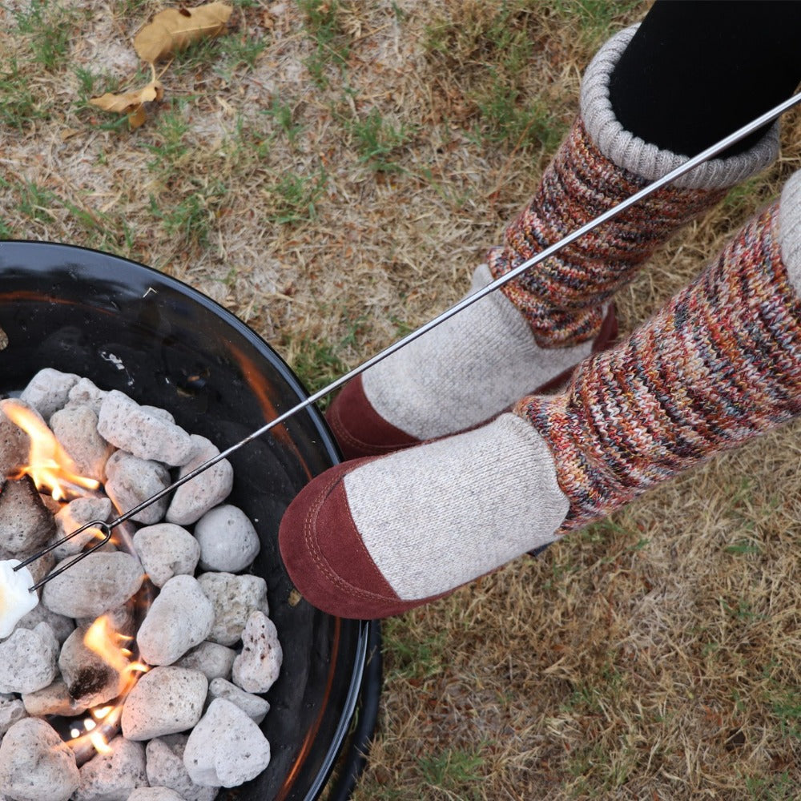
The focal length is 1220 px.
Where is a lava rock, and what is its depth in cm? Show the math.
Location: (175, 621)
Endpoints: (148, 663), (199, 583)
Apparent size = √((199 − 148)² + (663 − 583)²) = 95 px
Physical size ≈ 7.2 cm
Depth = focal length × physical size / apparent size = 1220 × 7.2 / 95 = 92.5 cm
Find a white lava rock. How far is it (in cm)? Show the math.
Location: (94, 585)
Endpoints: (42, 602), (142, 569)
Apparent size = √((142 − 42)² + (602 − 569)²) = 105 px
Physical size ≈ 8.0 cm
Depth = focal length × physical size / apparent size = 1220 × 8.0 / 105 = 93.0 cm
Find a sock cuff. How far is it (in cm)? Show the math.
Location: (650, 153)
Endpoints: (582, 92), (741, 180)
Apparent size = √((741 − 582)² + (180 − 92)²) = 182 px
Physical size ≈ 12.7 cm
Depth = focal length × physical size / apparent size = 1220 × 12.7 / 182 = 85.1 cm
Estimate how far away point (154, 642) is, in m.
0.913
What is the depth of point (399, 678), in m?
1.116
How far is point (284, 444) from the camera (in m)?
0.932
